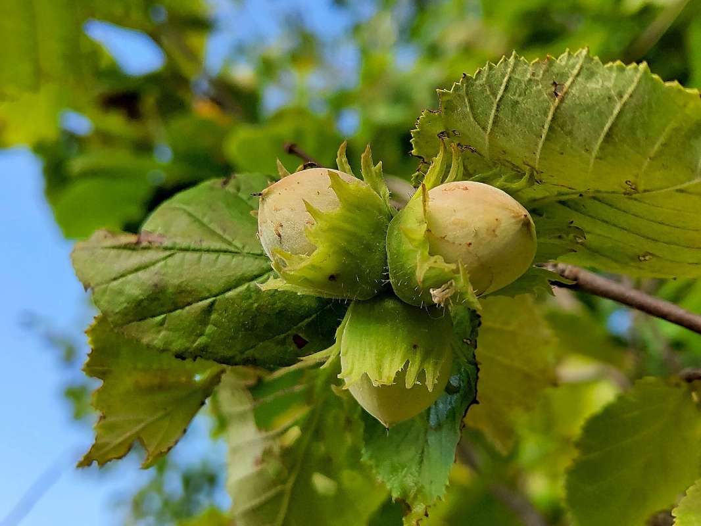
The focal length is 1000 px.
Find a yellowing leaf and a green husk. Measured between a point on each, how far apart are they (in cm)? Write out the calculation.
Yellowing leaf: at (510, 365), depth ~ 22.3 cm
Green husk: at (416, 254), depth ~ 14.7 cm
Offset in the image plane ~ 3.6 cm
Depth offset = 22.3 - 14.7 = 7.6 cm
Straight-line distance = sqrt(offset in the image plane**2 + depth offset**2) = sqrt(3.6**2 + 7.6**2) = 8.4 cm
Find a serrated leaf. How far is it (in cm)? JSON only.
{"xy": [201, 283], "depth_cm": 17.2}
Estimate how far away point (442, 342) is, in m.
0.155
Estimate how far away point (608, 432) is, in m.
0.207
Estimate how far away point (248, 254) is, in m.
0.173
